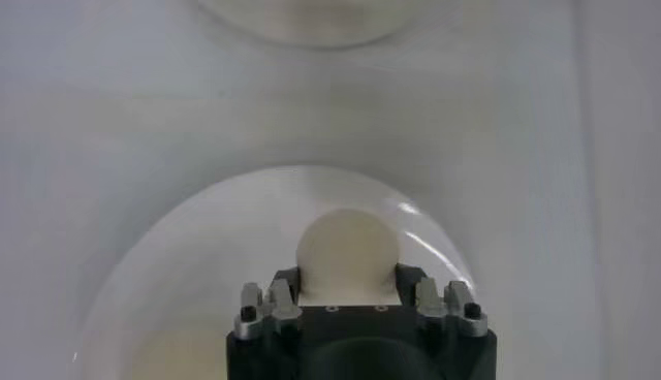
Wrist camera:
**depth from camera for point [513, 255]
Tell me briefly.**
Somewhere near 327 mm.

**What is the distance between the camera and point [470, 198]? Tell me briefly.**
Approximately 320 mm.

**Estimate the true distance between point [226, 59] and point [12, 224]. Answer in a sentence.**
I get 198 mm.

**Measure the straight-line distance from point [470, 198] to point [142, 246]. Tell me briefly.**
~278 mm

